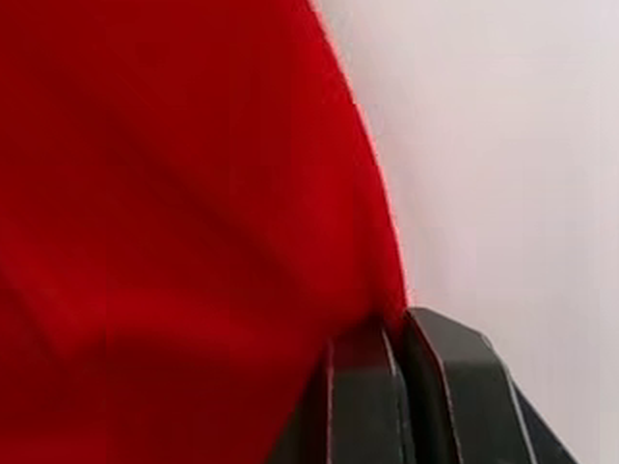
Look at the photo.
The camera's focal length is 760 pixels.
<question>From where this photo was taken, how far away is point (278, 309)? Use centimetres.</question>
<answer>9.4</answer>
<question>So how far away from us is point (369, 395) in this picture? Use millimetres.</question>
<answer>71</answer>
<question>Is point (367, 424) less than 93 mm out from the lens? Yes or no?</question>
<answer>yes</answer>
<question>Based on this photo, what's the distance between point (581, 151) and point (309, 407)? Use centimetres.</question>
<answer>5.9</answer>
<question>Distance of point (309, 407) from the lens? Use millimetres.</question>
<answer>73</answer>
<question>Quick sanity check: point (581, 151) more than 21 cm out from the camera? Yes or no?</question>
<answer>no</answer>
